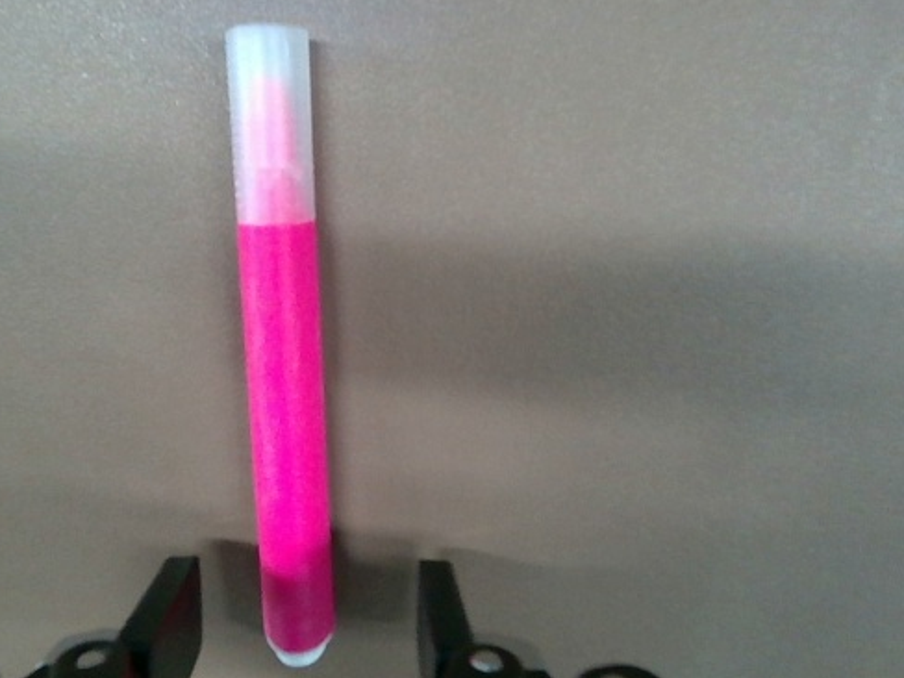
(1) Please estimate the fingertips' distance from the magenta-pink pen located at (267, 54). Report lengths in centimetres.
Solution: 11.7
